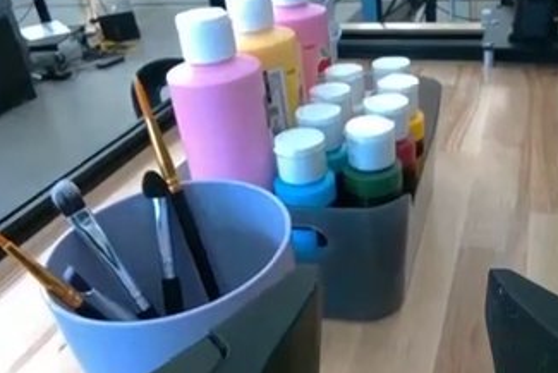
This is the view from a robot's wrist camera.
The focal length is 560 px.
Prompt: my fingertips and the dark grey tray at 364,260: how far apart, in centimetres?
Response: 18.5cm

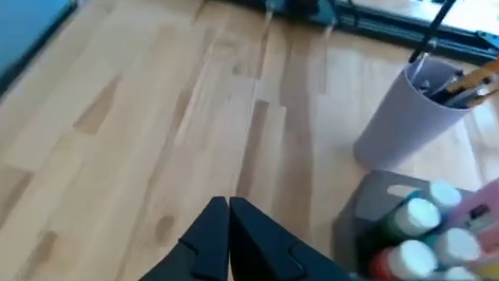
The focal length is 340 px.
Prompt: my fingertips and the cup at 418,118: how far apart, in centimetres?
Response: 32.4cm

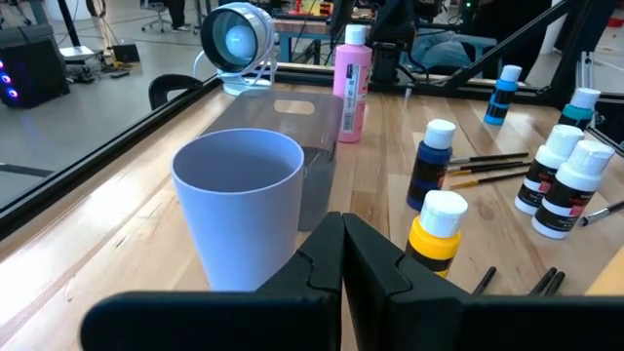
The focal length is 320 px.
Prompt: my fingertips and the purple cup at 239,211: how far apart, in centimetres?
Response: 7.3cm

